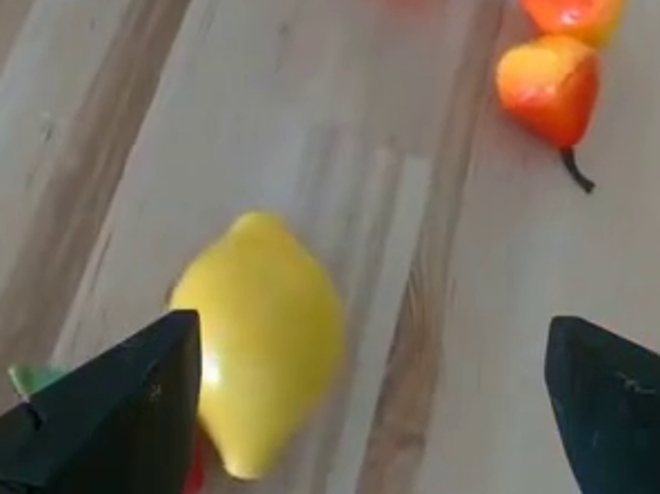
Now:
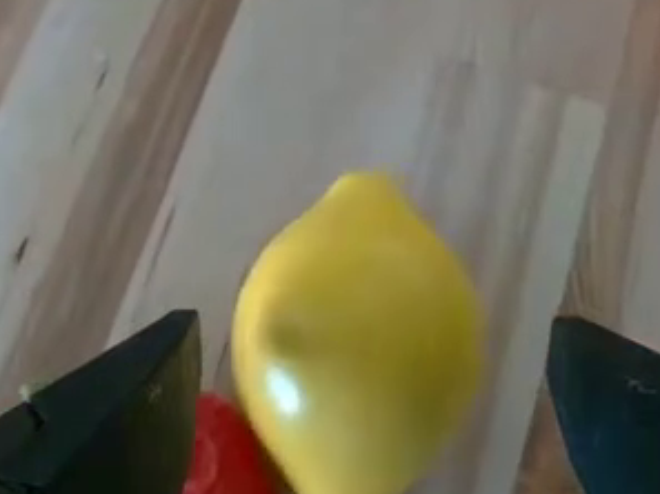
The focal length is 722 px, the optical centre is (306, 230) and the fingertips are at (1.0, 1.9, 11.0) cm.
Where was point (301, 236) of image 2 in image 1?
[218, 260]
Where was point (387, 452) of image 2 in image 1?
[280, 414]
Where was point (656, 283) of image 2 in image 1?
[470, 294]
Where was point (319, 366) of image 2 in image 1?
[233, 351]
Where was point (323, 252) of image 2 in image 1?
[234, 270]
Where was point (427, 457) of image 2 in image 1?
[306, 416]
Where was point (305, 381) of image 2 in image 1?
[224, 366]
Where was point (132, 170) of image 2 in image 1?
[74, 208]
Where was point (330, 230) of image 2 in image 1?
[239, 255]
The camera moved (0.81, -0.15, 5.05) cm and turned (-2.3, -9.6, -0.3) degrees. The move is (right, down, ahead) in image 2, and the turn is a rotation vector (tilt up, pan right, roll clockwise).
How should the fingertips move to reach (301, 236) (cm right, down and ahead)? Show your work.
Same point in image 1: (218, 260)
Lens distortion: small
Without the rotation = (218, 260) rotated by (2.3, 9.6, 0.3) degrees = (339, 231)
Shift in x = 339 − 301 = 38 px
Pixels from centre = 339 − 306 = 33 px
Depth = (focal length × move right − pixels from centre × move ahead) / shift = (722 × 0.81 − 33 × 5.05) / 38 = (584.82 − 166.65) / 38 = 418.17 / 38 = 11.0 cm
Right of the camera = (x − centre x) × depth / focal length = (301 − 306) × 11.0 / 722 = -0.1 cm
Down from the camera = (y − centre y) × depth / focal length = (236 − 230) × 11.0 / 722 = 0.1 cm
Offset = (right, down, depth) − fingertips = (-0.1, 0.1, 11.0) − (1.0, 1.9, 11.0) = (-1.1, -1.8, 0.0) cm
Would the fingertips close on that exact spot? maybe
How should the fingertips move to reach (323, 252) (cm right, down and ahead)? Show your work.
Same point in image 1: (234, 270)
Lens distortion: small
Without the rotation = (234, 270) rotated by (2.3, 9.6, 0.3) degrees = (355, 241)
Shift in x = 355 − 323 = 32 px
Pixels from centre = 355 − 306 = 49 px
Depth = (focal length × move right − pixels from centre × move ahead) / shift = (722 × 0.81 − 49 × 5.05) / 32 = (584.82 − 247.45) / 32 = 337.37 / 32 = 10.5 cm
Right of the camera = (x − centre x) × depth / focal length = (323 − 306) × 10.5 / 722 = 0.2 cm
Down from the camera = (y − centre y) × depth / focal length = (252 − 230) × 10.5 / 722 = 0.3 cm
Offset = (right, down, depth) − fingertips = (0.2, 0.3, 10.5) − (1.0, 1.9, 11.0) = (-0.8, -1.6, -0.5) cm
Would the fingertips close on that exact spot? maybe
